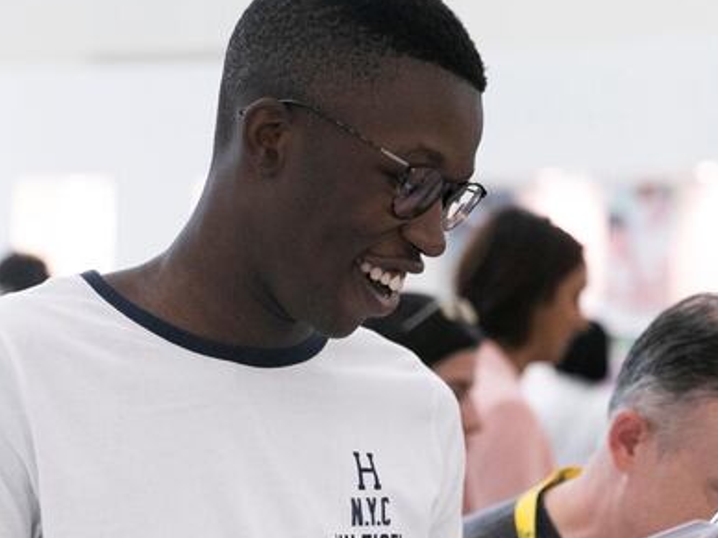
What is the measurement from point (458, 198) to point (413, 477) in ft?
0.97

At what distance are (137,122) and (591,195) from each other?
13.0 ft

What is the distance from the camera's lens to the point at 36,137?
14418mm

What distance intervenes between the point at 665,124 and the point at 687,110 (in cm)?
18

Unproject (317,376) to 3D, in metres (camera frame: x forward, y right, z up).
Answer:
(1.77, -0.04, -0.10)

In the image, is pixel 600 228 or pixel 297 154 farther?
pixel 600 228

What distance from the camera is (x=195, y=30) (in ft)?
47.5

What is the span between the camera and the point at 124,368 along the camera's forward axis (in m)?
1.66

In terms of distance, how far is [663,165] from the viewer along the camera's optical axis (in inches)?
439

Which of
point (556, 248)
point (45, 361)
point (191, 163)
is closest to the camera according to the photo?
point (45, 361)

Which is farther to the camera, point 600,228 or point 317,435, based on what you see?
point 600,228

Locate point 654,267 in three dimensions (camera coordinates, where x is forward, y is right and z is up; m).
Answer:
(11.27, 1.79, 0.01)

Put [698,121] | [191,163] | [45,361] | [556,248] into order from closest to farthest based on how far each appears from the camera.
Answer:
[45,361] → [556,248] → [698,121] → [191,163]

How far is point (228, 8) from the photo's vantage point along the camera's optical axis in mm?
14431

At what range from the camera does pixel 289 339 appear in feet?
5.78

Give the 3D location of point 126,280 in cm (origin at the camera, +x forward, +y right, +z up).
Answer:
(176, -22, -1)

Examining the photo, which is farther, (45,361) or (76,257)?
(76,257)

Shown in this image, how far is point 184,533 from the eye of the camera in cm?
162

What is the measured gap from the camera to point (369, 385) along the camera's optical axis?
1.81 m

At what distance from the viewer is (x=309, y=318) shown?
1670 millimetres

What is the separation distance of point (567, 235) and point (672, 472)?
8.83 ft

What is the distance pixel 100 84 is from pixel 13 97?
2.45ft

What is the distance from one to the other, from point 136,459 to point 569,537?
2.94 ft
